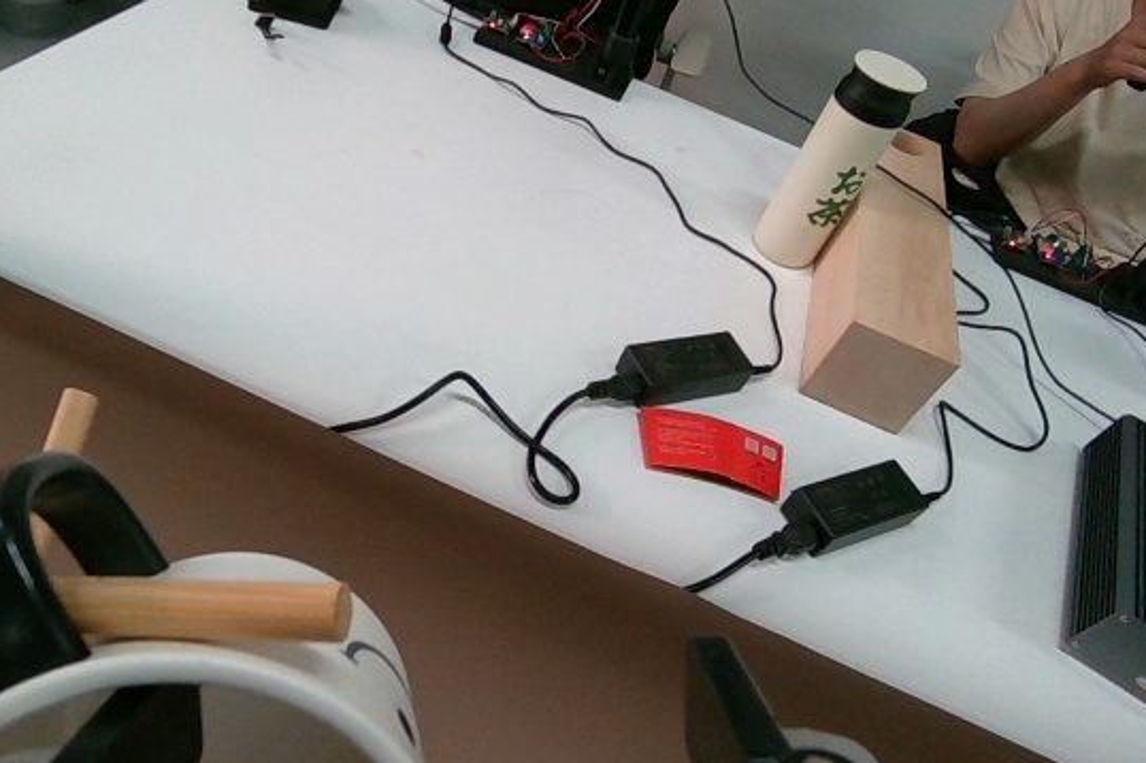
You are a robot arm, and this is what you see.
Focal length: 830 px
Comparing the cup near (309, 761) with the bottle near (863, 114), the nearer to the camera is the cup.
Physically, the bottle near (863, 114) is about 0.217 m in length.
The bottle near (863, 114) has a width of 0.066 m.
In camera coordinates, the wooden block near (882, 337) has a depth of 0.660 m.
